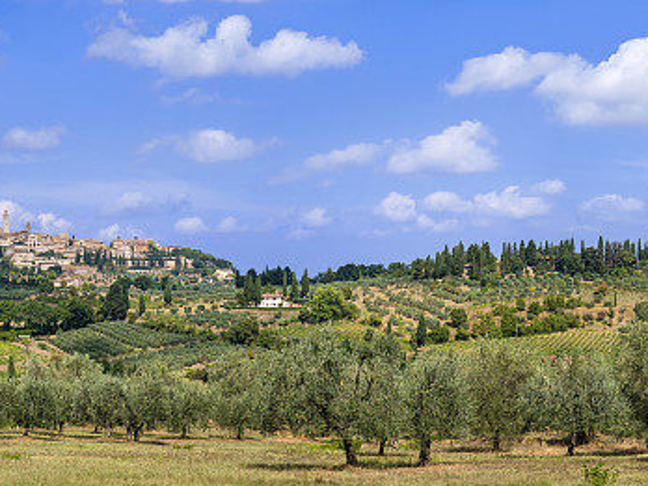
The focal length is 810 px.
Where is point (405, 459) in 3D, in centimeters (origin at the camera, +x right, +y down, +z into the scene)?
(653, 1716, 6369)

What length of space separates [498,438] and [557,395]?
879cm

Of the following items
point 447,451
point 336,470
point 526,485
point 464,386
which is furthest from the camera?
point 447,451

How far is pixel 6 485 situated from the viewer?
41957 mm

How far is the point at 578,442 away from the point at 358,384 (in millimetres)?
29841

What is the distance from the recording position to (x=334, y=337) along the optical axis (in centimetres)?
5842

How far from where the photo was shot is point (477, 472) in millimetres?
49752

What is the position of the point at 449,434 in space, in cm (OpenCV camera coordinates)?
(967, 1469, 6086)

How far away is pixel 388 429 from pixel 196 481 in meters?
16.5

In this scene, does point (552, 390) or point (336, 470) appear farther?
point (552, 390)

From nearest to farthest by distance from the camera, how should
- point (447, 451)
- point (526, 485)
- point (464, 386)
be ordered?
point (526, 485), point (464, 386), point (447, 451)

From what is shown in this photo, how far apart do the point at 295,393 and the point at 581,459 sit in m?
22.2

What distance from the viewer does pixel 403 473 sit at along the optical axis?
1956 inches

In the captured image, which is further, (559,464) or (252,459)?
(252,459)

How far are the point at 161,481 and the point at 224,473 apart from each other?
5173 millimetres

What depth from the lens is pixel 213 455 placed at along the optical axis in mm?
68584

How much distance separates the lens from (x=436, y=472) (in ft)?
167

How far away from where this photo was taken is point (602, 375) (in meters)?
70.0

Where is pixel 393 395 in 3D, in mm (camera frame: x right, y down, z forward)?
(5093, 10929, 57500)

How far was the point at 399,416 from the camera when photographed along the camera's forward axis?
57063 mm

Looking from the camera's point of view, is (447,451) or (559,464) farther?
(447,451)

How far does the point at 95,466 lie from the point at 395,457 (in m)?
24.1

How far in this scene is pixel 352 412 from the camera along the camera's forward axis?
56478 millimetres
